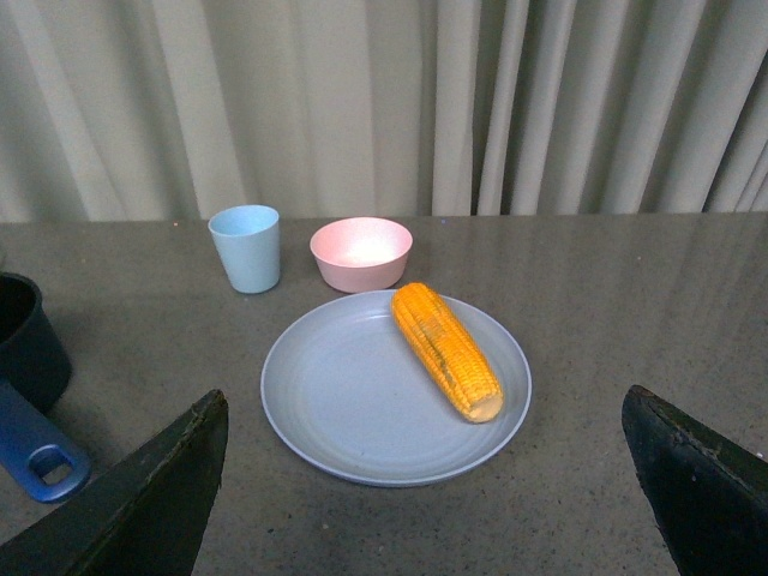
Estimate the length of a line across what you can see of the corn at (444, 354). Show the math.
True span ≈ 4.6 cm
Edges: (426, 367), (470, 336)
Span in pixels = √((470 - 426)² + (367 - 336)²) = 54 px
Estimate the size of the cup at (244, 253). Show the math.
True span ≈ 10.1 cm
Edges: (244, 205), (244, 292)
Span in pixels = 292 - 205 = 87 px
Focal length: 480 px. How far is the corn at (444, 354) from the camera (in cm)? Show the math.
Depth = focal length × true span / span in pixels = 480 × 4.6 / 54 = 40.9 cm
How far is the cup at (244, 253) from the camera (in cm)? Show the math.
Depth = focal length × true span / span in pixels = 480 × 10.1 / 87 = 55.7 cm
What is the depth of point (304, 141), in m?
0.68
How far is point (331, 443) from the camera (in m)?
0.37
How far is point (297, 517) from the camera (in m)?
0.33
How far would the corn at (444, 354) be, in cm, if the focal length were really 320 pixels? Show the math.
Depth = focal length × true span / span in pixels = 320 × 4.6 / 54 = 27.3 cm
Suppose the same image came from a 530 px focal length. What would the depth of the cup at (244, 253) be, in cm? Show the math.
Depth = focal length × true span / span in pixels = 530 × 10.1 / 87 = 61.5 cm
